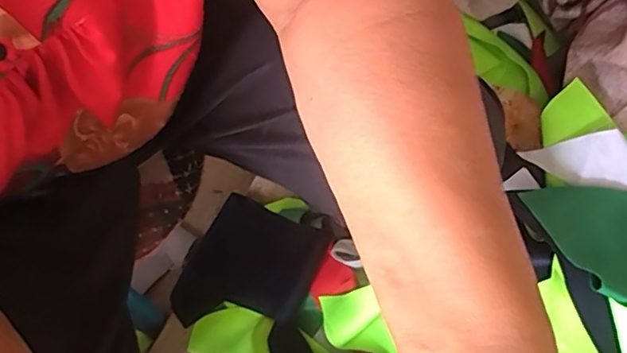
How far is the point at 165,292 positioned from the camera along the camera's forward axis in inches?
30.33

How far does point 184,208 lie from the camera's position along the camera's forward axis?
546 millimetres

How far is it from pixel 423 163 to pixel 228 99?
193mm

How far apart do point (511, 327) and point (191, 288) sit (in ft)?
1.871

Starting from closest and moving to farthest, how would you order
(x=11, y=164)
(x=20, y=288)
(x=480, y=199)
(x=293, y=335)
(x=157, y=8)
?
(x=480, y=199), (x=157, y=8), (x=11, y=164), (x=20, y=288), (x=293, y=335)

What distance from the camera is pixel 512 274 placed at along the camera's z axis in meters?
0.186

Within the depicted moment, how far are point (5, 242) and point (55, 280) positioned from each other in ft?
0.135

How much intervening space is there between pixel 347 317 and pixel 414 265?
0.416 metres

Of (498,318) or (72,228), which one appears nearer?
(498,318)

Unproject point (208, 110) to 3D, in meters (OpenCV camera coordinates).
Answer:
(-0.073, -0.046, 0.381)

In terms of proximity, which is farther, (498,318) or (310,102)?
(310,102)

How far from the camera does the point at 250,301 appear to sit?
669 millimetres

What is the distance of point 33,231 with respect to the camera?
1.253 ft

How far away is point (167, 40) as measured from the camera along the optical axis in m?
0.296

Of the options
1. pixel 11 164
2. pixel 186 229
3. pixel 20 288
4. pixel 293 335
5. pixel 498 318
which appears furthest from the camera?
pixel 186 229

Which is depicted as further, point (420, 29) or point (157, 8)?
point (157, 8)

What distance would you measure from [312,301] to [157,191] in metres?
0.238

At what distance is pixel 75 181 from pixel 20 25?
0.186 meters

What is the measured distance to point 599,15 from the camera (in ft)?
1.750

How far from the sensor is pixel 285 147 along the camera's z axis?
13.13 inches

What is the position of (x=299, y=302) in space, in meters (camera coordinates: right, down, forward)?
(-0.017, 0.150, 0.653)

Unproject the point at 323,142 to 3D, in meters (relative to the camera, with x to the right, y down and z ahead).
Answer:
(0.005, -0.015, 0.249)

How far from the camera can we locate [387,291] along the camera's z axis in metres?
0.211
